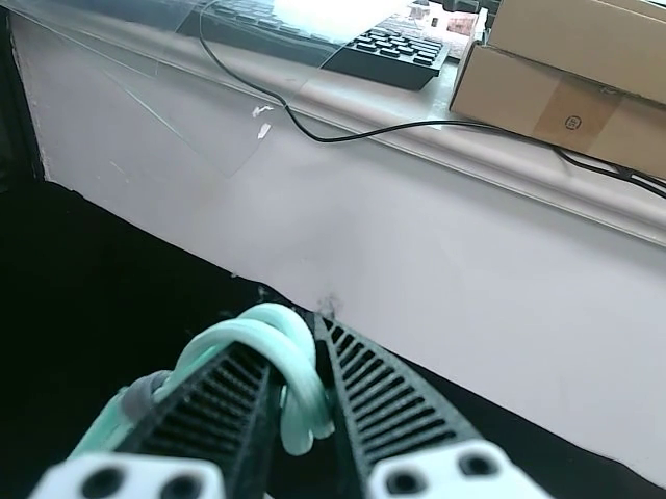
Question: The surface at (613,389) — depth?
[A] 6.2 in
[B] 3.8 in
[C] 10.2 in
[D] 16.7 in
Answer: [D]

Question: closer one? the surface at (544,54) / the surface at (370,173)
[A] the surface at (544,54)
[B] the surface at (370,173)
Answer: [A]

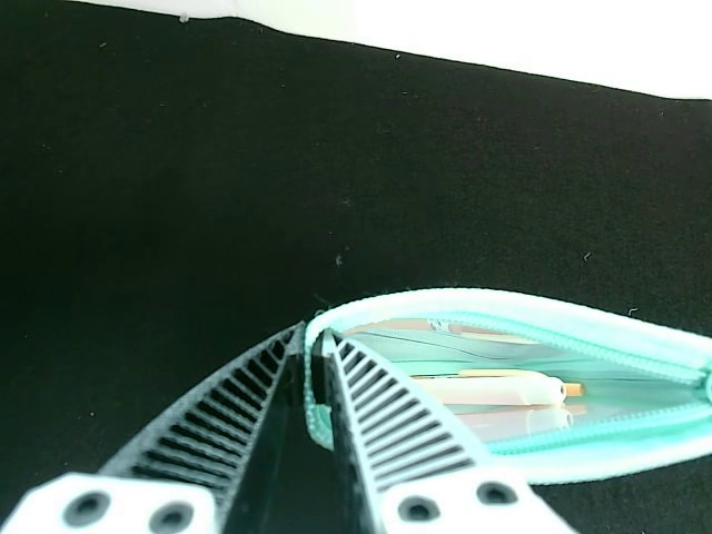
Question: The surface at (31,269) — depth?
[A] 2.8 in
[B] 10.2 in
[C] 6.6 in
[D] 4.3 in
Answer: [B]

Question: closer one? the surface at (178,490) / the surface at (530,226)
[A] the surface at (178,490)
[B] the surface at (530,226)
Answer: [A]

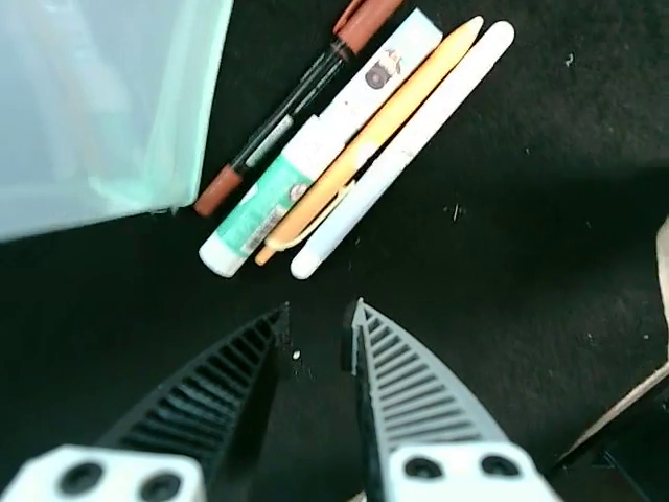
Question: The surface at (568,54) — depth?
[A] 7.9 in
[B] 60.2 in
[C] 30.6 in
[D] 15.5 in
Answer: [A]

Question: closer one? the surface at (244,232) / the surface at (142,385)
[A] the surface at (244,232)
[B] the surface at (142,385)
Answer: [A]

